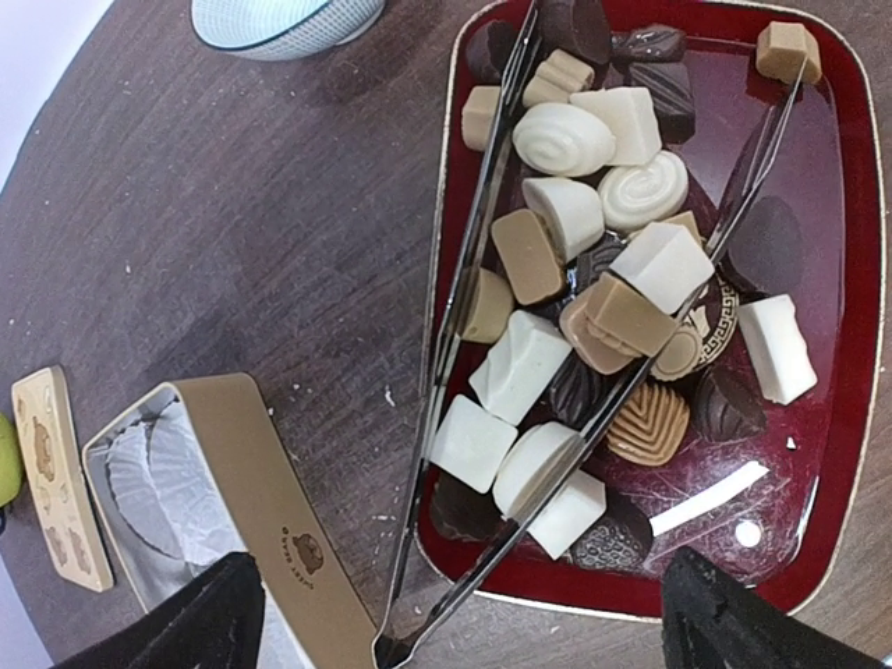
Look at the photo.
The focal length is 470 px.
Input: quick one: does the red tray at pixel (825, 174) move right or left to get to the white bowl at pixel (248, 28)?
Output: Left
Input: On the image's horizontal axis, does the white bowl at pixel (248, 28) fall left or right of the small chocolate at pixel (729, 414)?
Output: Left
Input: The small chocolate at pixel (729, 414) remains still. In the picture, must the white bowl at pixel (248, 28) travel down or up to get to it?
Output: Down
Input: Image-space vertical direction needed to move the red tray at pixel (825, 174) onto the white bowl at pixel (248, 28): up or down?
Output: Up
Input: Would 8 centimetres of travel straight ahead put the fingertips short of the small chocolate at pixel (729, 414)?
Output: No
